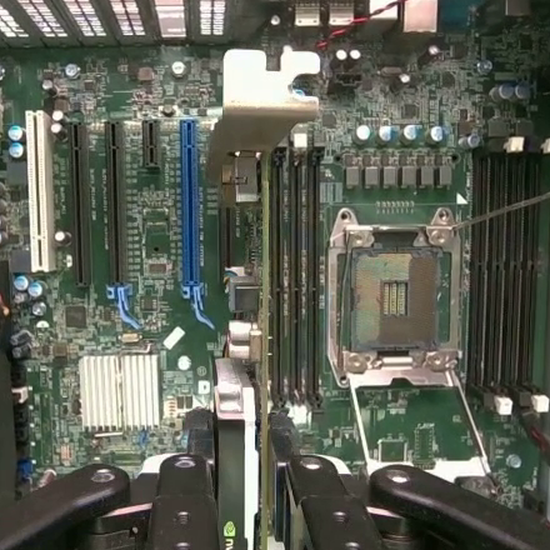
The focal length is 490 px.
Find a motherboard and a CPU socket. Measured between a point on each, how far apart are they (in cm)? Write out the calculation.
Motherboard: pixel (144, 264), depth ≈ 27.9 cm
CPU socket: pixel (391, 275), depth ≈ 27.9 cm
Gap in the image plane ≈ 14.1 cm
Depth gap = 27.9 - 27.9 = 0.0 cm
Distance = sqrt(gap in the image plane^2 + depth gap^2) = sqrt(14.1^2 + 0.0^2) = 14.1 cm
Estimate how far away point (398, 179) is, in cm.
27.5
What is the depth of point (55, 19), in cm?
23.5
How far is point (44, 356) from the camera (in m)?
0.283
